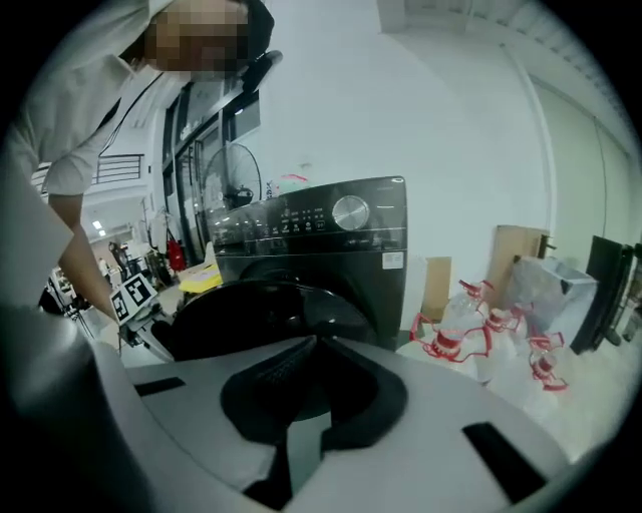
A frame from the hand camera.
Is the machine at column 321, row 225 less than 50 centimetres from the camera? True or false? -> true
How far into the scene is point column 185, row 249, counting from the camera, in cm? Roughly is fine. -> roughly 251 centimetres
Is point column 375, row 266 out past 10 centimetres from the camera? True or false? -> true
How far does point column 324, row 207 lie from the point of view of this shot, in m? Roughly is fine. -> roughly 0.28 metres
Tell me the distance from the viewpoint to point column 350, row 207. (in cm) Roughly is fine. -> roughly 26 centimetres
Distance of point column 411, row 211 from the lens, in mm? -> roughly 904 millimetres
